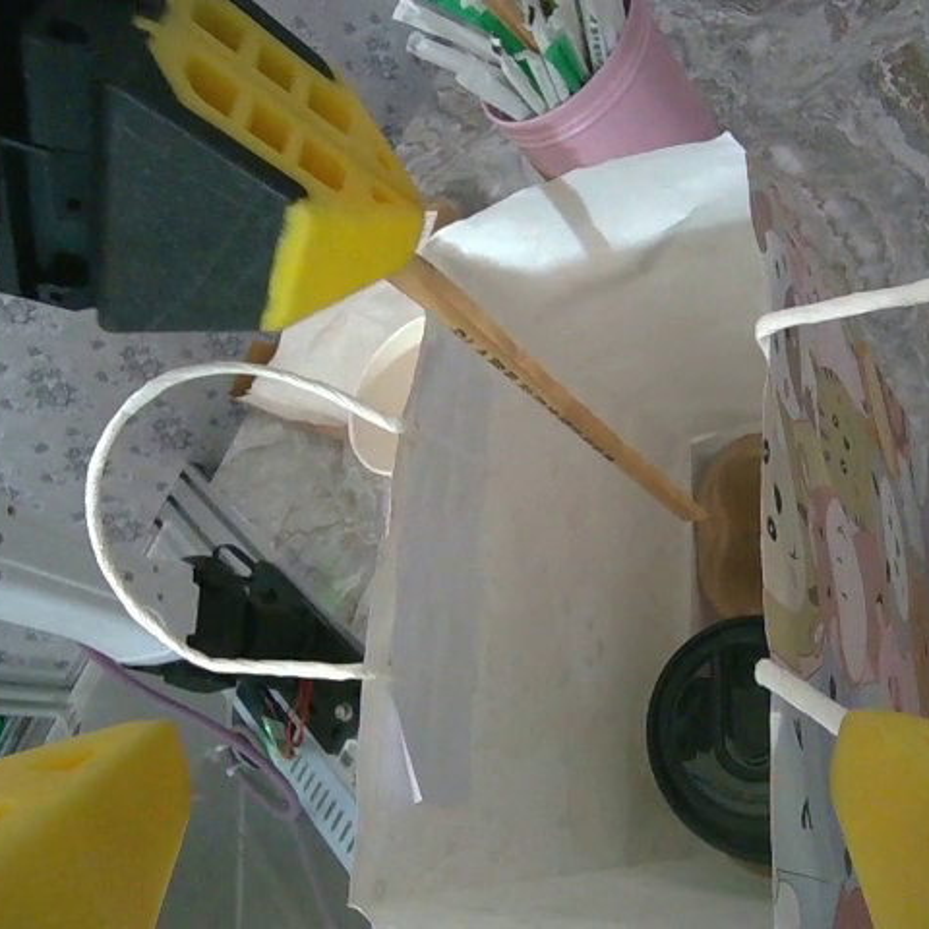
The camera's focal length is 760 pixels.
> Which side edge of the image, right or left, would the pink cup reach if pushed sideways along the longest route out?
left
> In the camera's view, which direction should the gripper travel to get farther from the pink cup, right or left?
left
